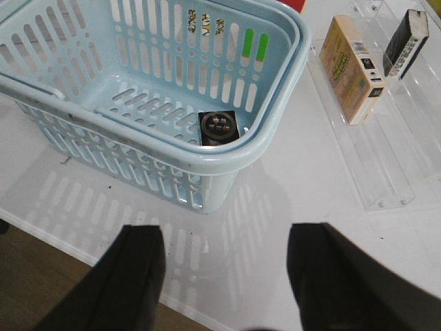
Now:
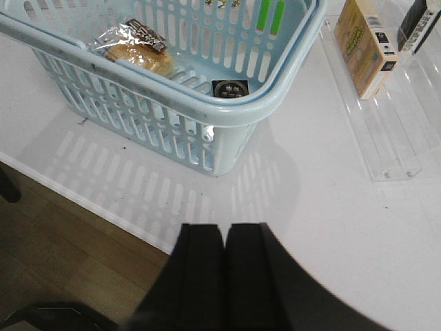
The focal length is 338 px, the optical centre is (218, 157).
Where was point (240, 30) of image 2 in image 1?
[225, 62]
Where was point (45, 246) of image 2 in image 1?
[34, 278]
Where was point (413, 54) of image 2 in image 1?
[400, 79]
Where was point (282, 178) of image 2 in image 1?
[274, 212]
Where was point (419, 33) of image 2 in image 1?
[404, 59]
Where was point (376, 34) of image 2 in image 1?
[362, 60]
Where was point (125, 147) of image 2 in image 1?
[110, 186]
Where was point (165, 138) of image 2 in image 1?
[151, 178]
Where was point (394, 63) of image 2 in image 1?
[381, 89]
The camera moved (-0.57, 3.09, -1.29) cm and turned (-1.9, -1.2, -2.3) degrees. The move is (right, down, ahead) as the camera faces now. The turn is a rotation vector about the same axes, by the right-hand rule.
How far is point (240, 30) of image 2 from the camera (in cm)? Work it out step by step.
Same point in image 1: (225, 62)
Lens distortion: small
With the camera's turn undone = (225, 62) rotated by (1.9, 1.2, 2.3) degrees = (236, 50)
Parallax in y = 50 - 30 = 20 px
Pixels from centre = 50 - 157 = -107 px
Depth = (focal length · move down - pixels from centre · move ahead) / parallax = (338 · 3.09 - (-107) · (-1.29)) / 20 = (1044.42 - 138.03) / 20 = 906.39 / 20 = 45.3 cm
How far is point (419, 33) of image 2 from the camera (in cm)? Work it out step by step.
Same point in image 1: (404, 59)
Lens distortion: small
With the camera's turn undone = (404, 59) rotated by (1.9, 1.2, 2.3) degrees = (419, 53)
Parallax in y = 53 - 33 = 20 px
Pixels from centre = 53 - 157 = -104 px
Depth = (focal length · move down - pixels from centre · move ahead) / parallax = (338 · 3.09 - (-104) · (-1.29)) / 20 = (1044.42 - 134.16) / 20 = 910.26 / 20 = 45.5 cm
